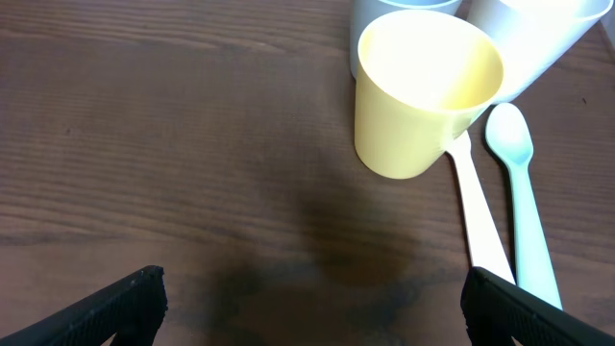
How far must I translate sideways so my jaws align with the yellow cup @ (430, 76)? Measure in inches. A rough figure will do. 3 inches to the right
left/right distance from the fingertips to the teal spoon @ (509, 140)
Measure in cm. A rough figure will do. 15 centimetres to the right
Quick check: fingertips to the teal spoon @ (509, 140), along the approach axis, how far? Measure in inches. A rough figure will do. 6 inches
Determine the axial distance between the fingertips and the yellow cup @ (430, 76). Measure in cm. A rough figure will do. 14 centimetres
